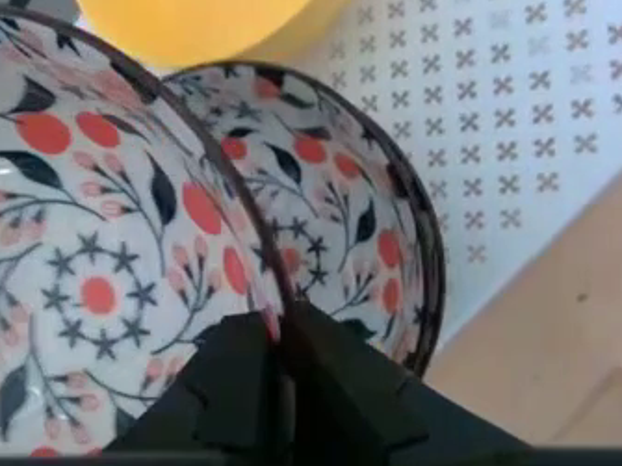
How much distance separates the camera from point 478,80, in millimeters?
~214 millimeters

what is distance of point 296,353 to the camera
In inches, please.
~4 inches

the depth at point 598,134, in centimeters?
~20 centimeters

